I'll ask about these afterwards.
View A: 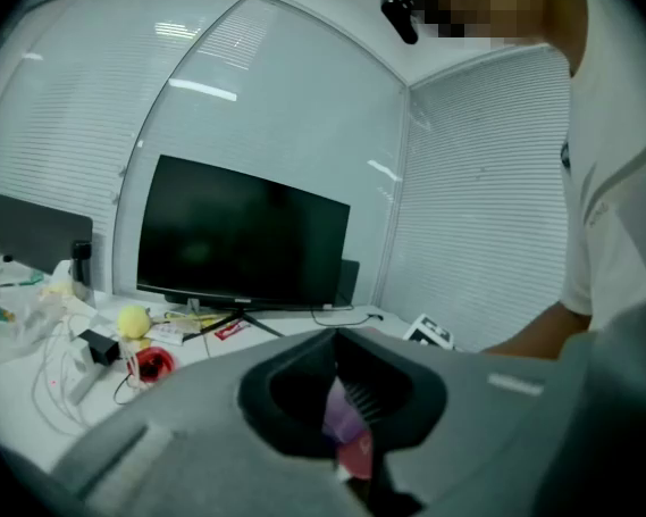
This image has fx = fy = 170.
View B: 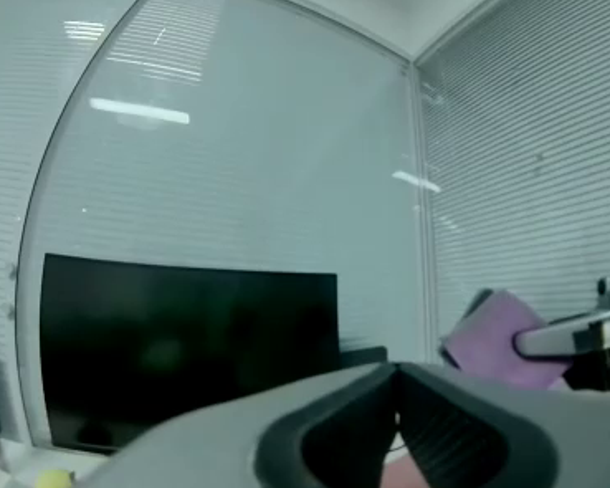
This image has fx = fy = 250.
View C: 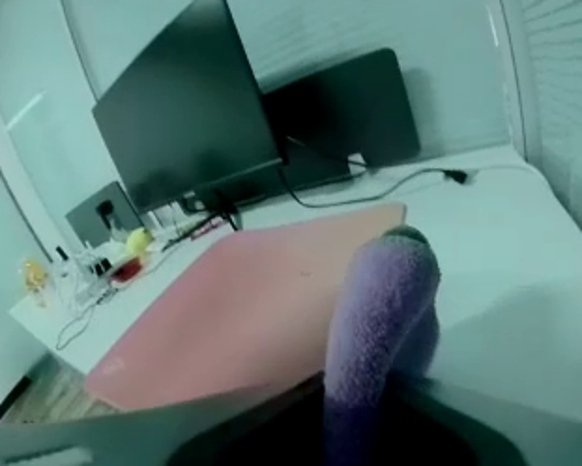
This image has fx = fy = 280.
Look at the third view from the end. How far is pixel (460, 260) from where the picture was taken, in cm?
68.7 cm.
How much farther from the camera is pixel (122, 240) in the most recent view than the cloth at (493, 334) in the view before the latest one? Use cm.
90.6 cm.
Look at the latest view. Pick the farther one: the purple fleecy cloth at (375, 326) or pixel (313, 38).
Pixel (313, 38).
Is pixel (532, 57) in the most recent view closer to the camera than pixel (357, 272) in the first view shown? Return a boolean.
True
